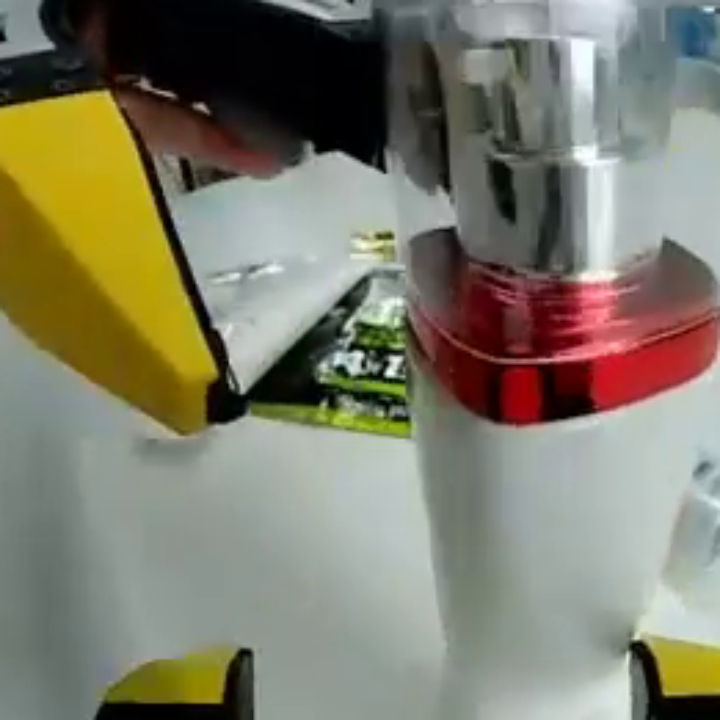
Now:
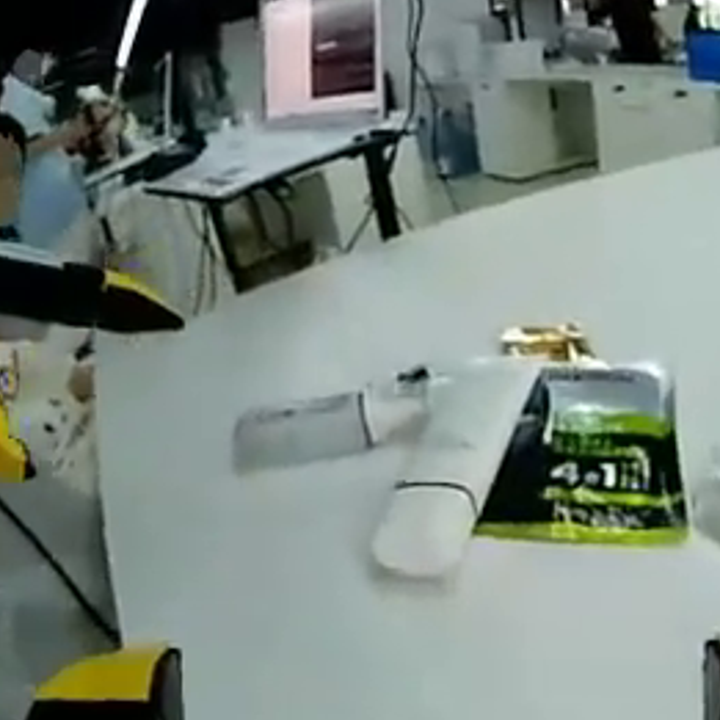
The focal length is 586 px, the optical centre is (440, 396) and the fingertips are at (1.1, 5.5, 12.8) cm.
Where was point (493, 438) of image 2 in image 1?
[281, 319]
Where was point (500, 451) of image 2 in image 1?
[293, 335]
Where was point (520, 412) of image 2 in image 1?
[332, 304]
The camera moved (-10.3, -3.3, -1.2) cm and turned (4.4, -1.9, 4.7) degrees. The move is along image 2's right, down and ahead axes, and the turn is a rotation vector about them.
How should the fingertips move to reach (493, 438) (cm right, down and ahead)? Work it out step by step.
In image 1: (281, 319)
Lens distortion: small
With the camera's turn undone = (281, 319) rotated by (-4.4, 1.9, -4.7) degrees = (299, 377)
Disparity in x = 299 - 493 = -194 px
Pixels from centre = 299 - 440 = -141 px
Depth = (focal length * move right - pixels from centre * move ahead) / disparity = (586 * (-10.3) - (-141) * (-1.2)) / (-194) = (-6035.8 - 169.2) / (-194) = -6205 / (-194) = 32.0 cm
Right of the camera = (x - centre x) * depth / focal length = (493 - 440) * 32.0 / 586 = 2.9 cm
Down from the camera = (y - centre y) * depth / focal length = (438 - 396) * 32.0 / 586 = 2.3 cm
Offset = (right, down, depth) - fingertips = (2.9, 2.3, 32.0) - (1.1, 5.5, 12.8) = (1.8, -3.2, 19.2) cm
If I closed now, would that point be between the fingertips? no
